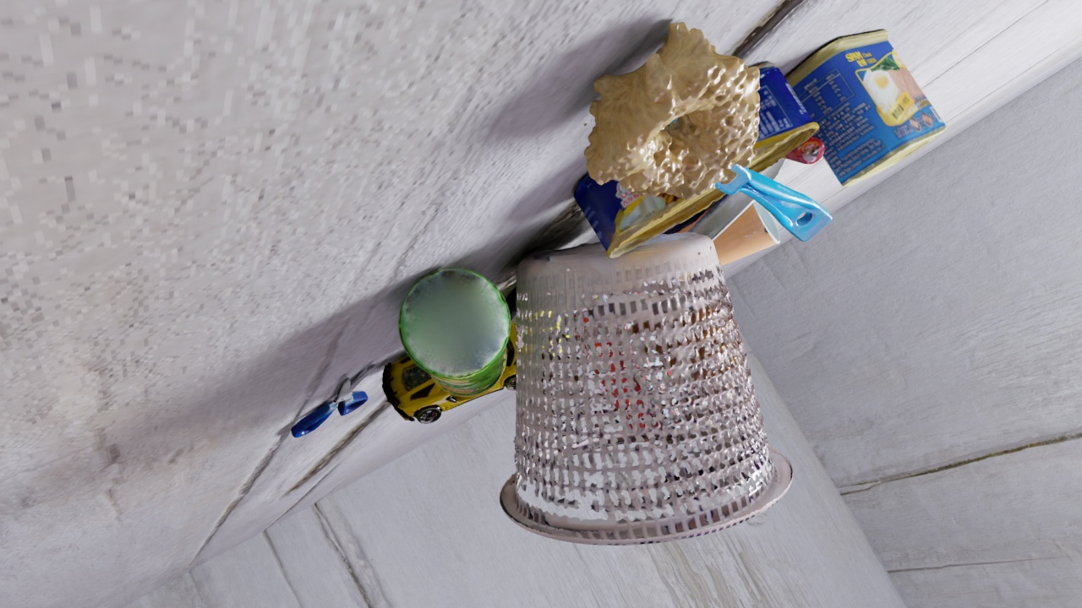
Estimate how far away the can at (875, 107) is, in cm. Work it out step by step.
Opposite edges: (824, 44), (898, 161)
Real span parallel to the image plane ≈ 9.5 cm
Apparent span = √((898 - 824)² + (161 - 44)²) = 138 px
Focal length ≈ 780 px
Depth = focal length × real span / apparent span = 780 × 9.5 / 138 = 53.7 cm
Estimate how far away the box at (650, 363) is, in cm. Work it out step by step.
Opposite edges: (651, 283), (651, 442)
Real span parallel to the image plane ≈ 18.3 cm
Apparent span = 442 - 283 = 159 px
Depth = focal length × real span / apparent span = 780 × 18.3 / 159 = 89.8 cm
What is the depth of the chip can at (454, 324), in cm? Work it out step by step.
Opposite edges: (454, 268), (454, 395)
Real span parallel to the image plane ≈ 9.6 cm
Apparent span = 395 - 268 = 127 px
Depth = focal length × real span / apparent span = 780 × 9.6 / 127 = 59.0 cm
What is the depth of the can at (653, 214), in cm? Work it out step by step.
Opposite edges: (611, 257), (818, 126)
Real span parallel to the image plane ≈ 15.3 cm
Apparent span = √((818 - 611)² + (257 - 126)²) = 245 px
Depth = focal length × real span / apparent span = 780 × 15.3 / 245 = 48.7 cm
